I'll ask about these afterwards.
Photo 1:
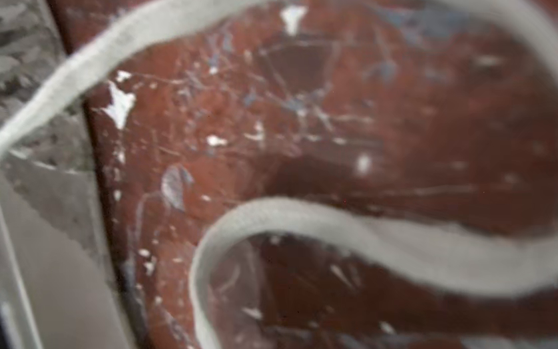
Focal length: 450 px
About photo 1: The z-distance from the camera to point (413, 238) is 76mm.
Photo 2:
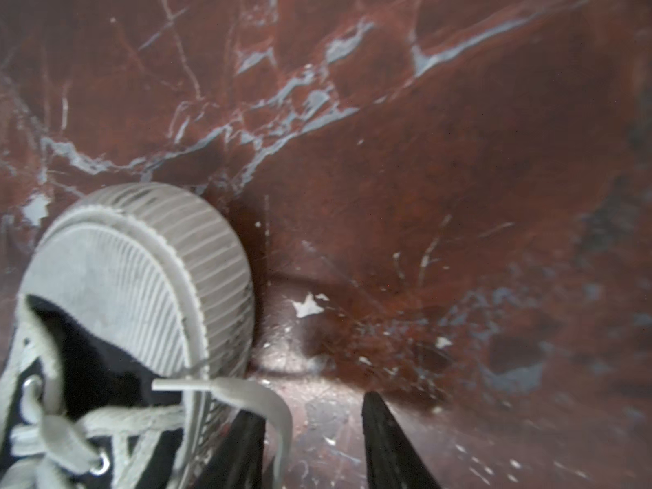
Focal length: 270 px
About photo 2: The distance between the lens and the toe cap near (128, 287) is 81mm.
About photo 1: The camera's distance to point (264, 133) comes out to 84mm.
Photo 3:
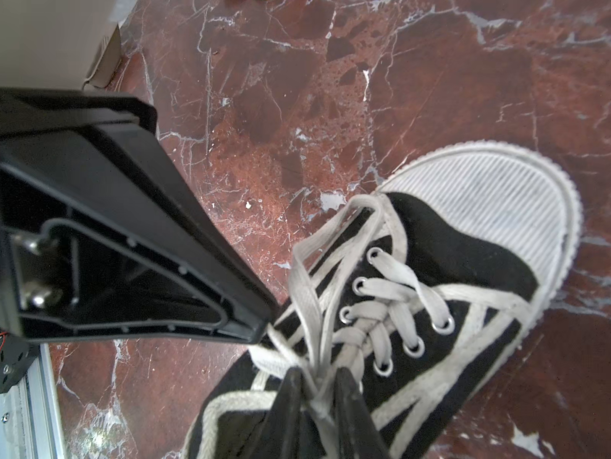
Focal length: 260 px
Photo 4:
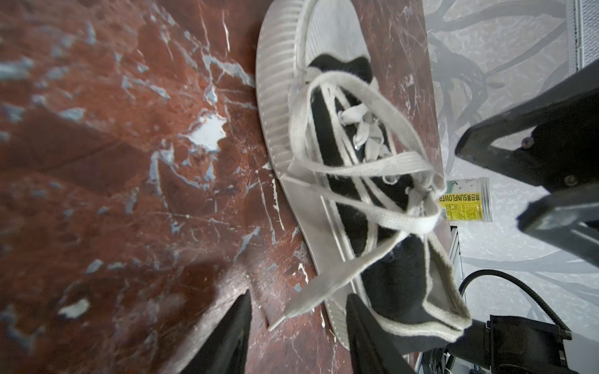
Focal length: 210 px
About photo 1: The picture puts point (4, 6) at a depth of 91mm.
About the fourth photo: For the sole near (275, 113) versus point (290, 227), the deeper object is point (290, 227).
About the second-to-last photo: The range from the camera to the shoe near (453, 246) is 114mm.
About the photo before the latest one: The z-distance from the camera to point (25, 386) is 322mm.
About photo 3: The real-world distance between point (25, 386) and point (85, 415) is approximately 138mm.
